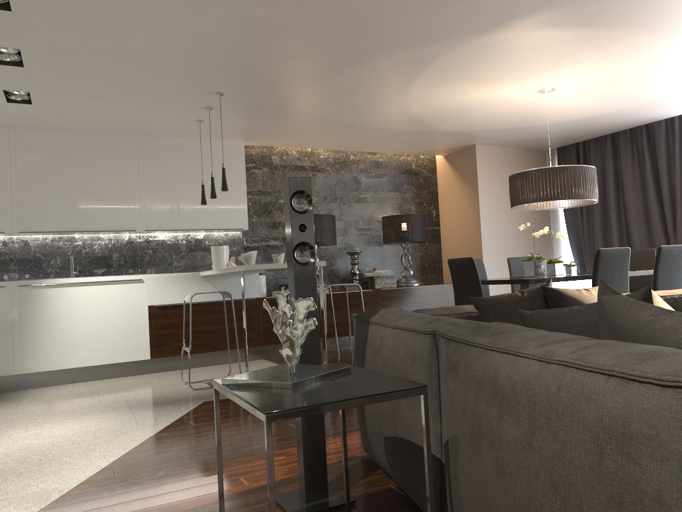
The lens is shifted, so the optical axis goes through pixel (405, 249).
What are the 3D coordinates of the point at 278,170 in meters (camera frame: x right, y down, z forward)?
(-1.60, -1.00, 7.38)

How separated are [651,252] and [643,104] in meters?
1.61

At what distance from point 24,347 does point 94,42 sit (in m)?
3.07

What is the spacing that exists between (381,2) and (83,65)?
2299mm

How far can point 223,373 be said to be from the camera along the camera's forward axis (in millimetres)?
5636

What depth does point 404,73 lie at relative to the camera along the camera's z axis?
481 cm

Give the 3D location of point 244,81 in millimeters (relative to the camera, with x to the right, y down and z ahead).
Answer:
(-1307, -1376, 4769)

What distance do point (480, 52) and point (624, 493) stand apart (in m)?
3.92

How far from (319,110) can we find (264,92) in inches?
29.6

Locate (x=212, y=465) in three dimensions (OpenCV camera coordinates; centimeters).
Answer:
(-93, 104, 283)

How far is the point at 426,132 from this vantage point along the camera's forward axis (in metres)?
6.91

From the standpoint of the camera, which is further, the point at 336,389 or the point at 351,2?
the point at 351,2

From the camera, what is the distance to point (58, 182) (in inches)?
232

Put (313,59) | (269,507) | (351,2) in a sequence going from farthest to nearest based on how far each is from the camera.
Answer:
(313,59), (351,2), (269,507)

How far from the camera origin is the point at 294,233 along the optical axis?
2.27 m

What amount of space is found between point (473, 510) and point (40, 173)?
588 centimetres

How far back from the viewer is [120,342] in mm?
5754

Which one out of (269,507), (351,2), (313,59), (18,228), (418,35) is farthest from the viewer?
(18,228)

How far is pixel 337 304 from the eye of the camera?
690cm

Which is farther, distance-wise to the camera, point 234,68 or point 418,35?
point 234,68

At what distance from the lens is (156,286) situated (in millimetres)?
5945

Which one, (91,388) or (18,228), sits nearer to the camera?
(91,388)

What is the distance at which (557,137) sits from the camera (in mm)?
7585
